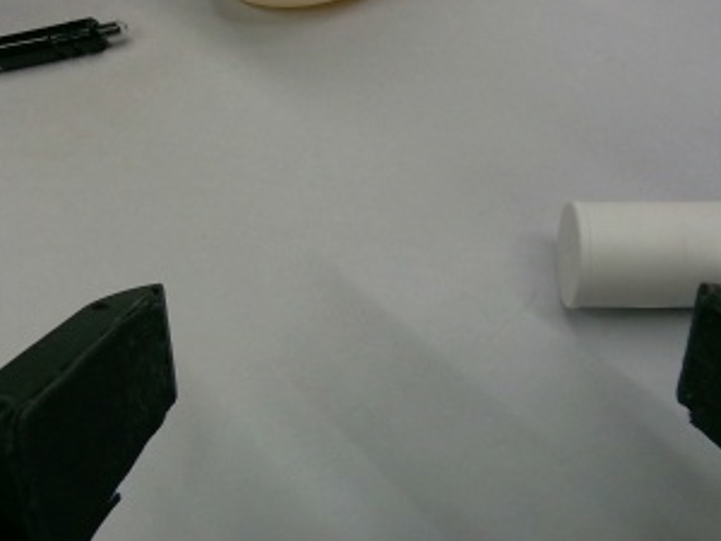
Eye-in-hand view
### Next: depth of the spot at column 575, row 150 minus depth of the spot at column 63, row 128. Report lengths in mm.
Just about -44 mm.

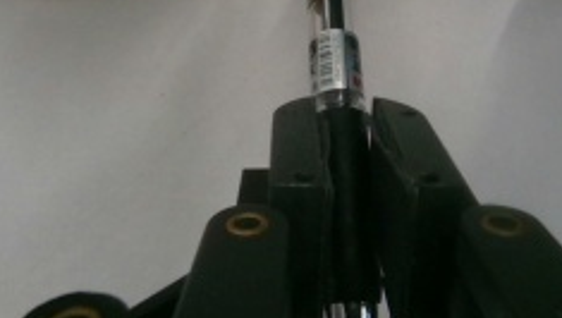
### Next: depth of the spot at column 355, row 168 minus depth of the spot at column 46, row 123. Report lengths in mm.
Just about -83 mm.

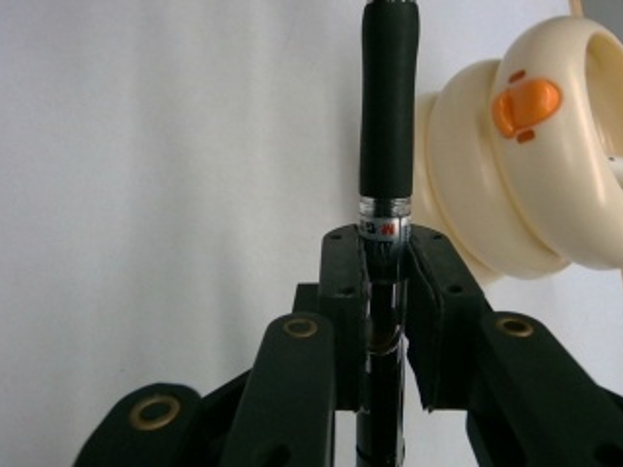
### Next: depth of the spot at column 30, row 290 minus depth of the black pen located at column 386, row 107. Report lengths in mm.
Just about 42 mm.

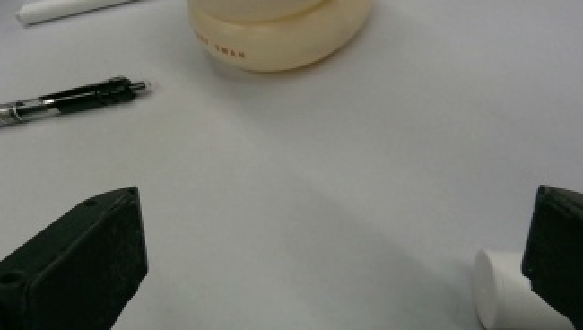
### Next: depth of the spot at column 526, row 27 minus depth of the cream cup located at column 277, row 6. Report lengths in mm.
Just about 27 mm.

